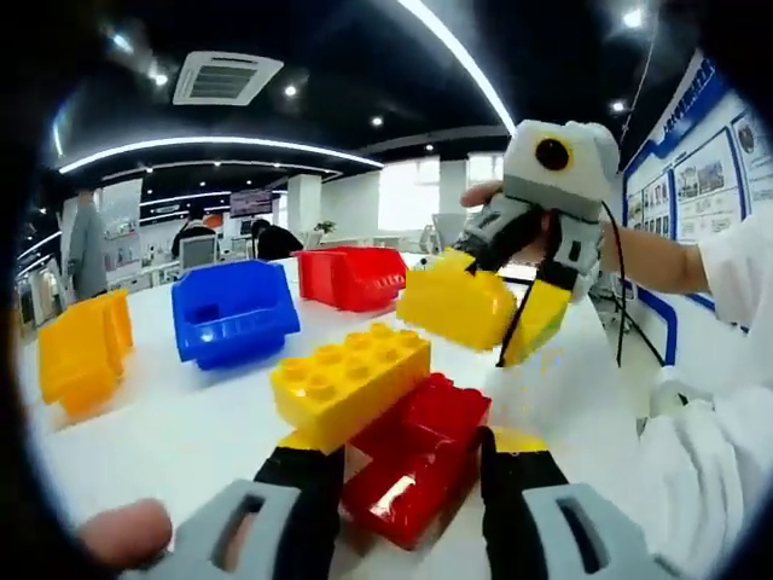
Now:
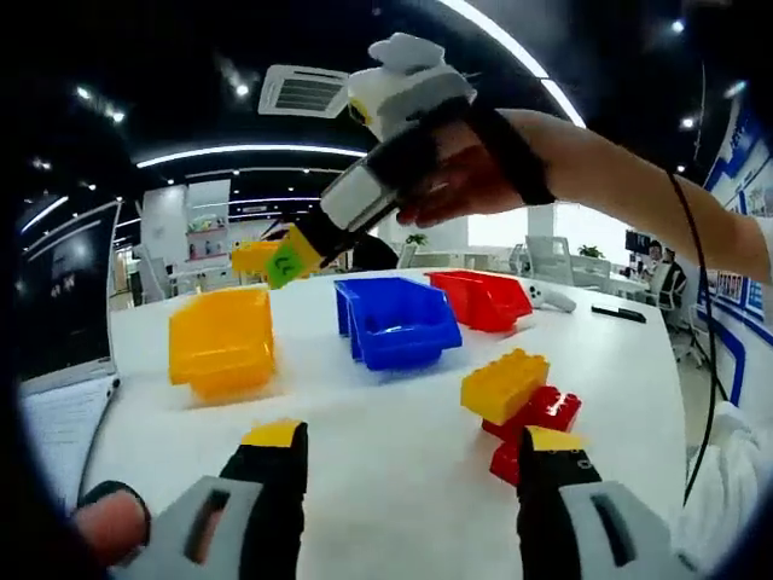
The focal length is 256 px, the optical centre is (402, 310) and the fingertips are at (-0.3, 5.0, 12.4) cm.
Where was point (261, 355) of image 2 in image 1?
[100, 363]
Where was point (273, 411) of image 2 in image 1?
[112, 424]
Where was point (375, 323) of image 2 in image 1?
[217, 313]
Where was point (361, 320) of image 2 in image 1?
[187, 312]
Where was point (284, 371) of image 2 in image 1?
[134, 378]
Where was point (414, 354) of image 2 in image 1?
[245, 345]
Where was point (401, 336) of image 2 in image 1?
[228, 325]
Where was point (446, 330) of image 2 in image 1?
[281, 313]
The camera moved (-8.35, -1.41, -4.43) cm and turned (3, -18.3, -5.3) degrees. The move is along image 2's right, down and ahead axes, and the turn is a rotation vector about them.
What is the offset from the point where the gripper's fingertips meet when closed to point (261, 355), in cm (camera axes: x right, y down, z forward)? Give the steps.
In image 1: (100, 363)
Lens distortion: too large to triangulate
Depth ~ 22.3 cm
Right of the camera ~ -14.0 cm
Down from the camera ~ 4.5 cm
Offset = (right, down, depth) - fingertips = (-14.0, 4.5, 22.3) - (-0.3, 5.0, 12.4) = (-13.7, -0.5, 9.9) cm
Between the fingers? no
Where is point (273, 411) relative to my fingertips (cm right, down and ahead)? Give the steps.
In image 1: (112, 424)
Lens distortion: too large to triangulate
Depth ~ 18.7 cm
Right of the camera ~ -11.1 cm
Down from the camera ~ 8.6 cm
Offset = (right, down, depth) - fingertips = (-11.1, 8.6, 18.7) - (-0.3, 5.0, 12.4) = (-10.8, 3.6, 6.3) cm
Between the fingers? no
